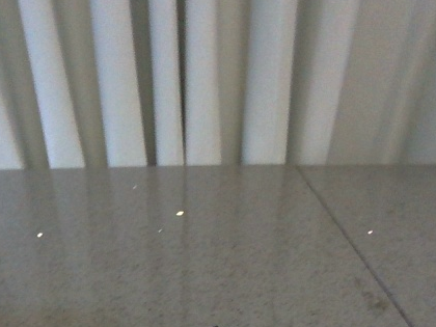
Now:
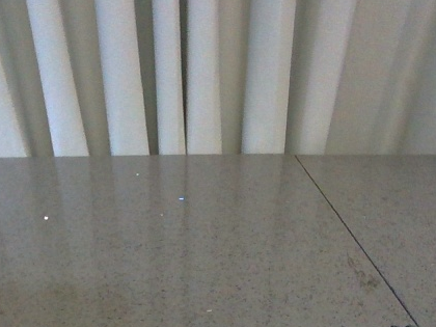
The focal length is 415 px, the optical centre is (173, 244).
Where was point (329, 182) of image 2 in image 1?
[332, 194]
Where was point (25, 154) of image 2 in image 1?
[20, 166]
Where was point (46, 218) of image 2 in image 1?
[39, 235]
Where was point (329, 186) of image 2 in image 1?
[332, 198]
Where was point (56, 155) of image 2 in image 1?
[52, 167]
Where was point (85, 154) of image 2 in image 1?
[82, 165]
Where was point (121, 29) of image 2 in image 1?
[118, 38]
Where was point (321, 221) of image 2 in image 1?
[325, 237]
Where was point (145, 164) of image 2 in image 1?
[143, 176]
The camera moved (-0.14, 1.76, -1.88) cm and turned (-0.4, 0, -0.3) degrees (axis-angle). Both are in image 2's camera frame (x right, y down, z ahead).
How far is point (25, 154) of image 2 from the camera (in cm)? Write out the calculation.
In image 1: (20, 166)
Lens distortion: small
Without the rotation = (20, 166) rotated by (0.4, 0, 0.3) degrees = (20, 162)
Disparity in y = 162 - 154 = 8 px, too small to triangulate
Depth ~ 73.7 cm
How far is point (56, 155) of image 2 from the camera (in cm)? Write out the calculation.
In image 1: (52, 167)
Lens distortion: small
Without the rotation = (52, 167) rotated by (0.4, 0, 0.3) degrees = (52, 163)
Disparity in y = 163 - 155 = 8 px, too small to triangulate
Depth ~ 73.5 cm
